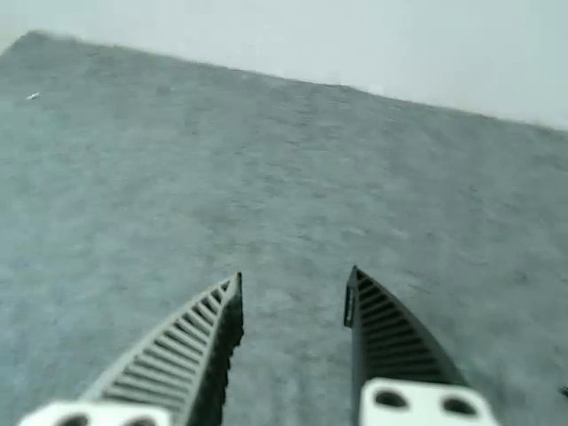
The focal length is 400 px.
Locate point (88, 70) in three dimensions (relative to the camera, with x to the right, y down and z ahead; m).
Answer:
(-0.207, -0.153, 0.429)

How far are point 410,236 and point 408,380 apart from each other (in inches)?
9.61

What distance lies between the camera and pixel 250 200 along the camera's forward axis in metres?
0.332

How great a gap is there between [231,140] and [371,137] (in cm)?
13.2

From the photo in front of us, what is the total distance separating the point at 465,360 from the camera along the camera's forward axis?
259 mm

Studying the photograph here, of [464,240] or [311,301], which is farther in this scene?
[464,240]

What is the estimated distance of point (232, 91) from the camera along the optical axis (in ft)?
1.359

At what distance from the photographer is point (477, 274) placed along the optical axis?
0.971 ft

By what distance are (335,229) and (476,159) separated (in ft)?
0.508

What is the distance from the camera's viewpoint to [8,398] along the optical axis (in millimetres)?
240

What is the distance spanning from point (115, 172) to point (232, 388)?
0.208 meters

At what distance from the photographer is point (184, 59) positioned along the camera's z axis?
0.444 m

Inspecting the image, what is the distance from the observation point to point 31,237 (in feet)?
1.008

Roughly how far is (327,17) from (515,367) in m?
0.318

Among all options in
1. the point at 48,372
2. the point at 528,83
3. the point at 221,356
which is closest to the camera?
the point at 221,356

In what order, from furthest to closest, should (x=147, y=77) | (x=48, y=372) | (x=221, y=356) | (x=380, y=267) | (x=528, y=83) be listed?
(x=147, y=77)
(x=528, y=83)
(x=380, y=267)
(x=48, y=372)
(x=221, y=356)

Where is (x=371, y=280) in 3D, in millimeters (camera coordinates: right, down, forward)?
(27, 20, 120)

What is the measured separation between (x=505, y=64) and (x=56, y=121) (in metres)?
0.417

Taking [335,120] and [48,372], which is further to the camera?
[335,120]

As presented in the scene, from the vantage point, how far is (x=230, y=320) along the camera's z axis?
10.9cm

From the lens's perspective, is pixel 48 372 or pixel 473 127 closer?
pixel 48 372

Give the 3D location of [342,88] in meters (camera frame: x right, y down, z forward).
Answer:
(0.063, -0.131, 0.420)

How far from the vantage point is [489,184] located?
1.139ft
